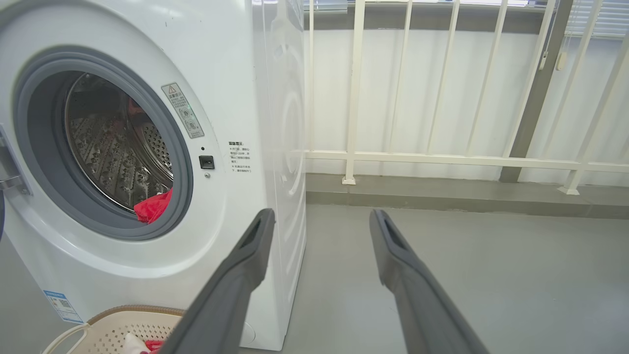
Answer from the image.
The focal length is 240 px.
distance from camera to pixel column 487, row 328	24.8 in
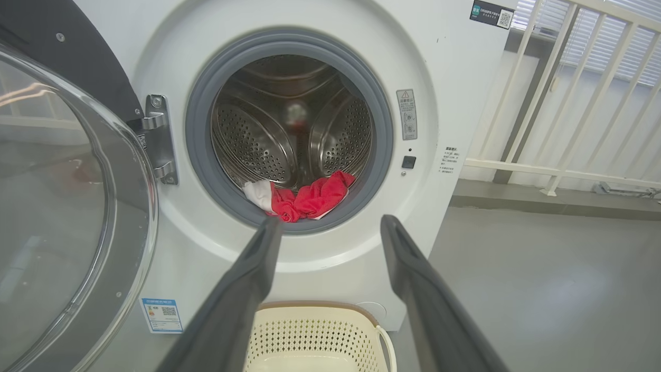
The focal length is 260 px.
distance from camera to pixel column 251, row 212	19.0 in
